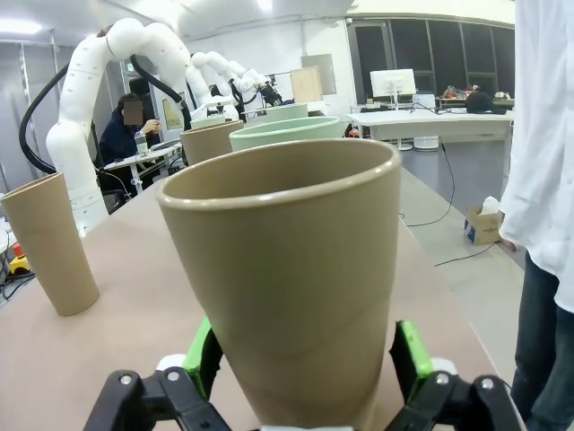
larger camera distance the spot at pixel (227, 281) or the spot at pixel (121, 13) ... The spot at pixel (121, 13).
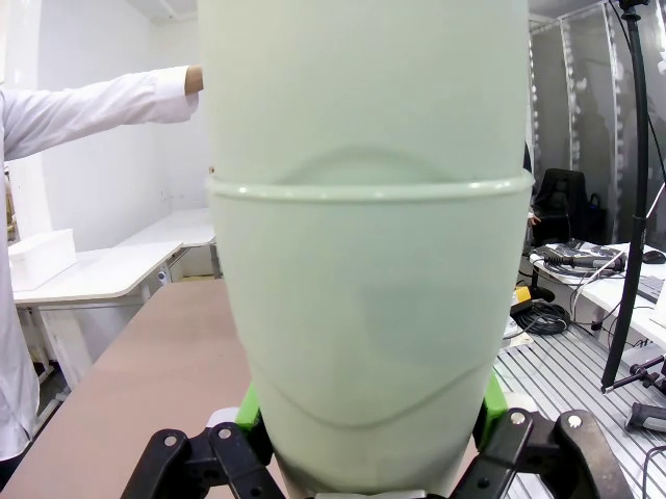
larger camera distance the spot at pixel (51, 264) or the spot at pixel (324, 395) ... The spot at pixel (51, 264).
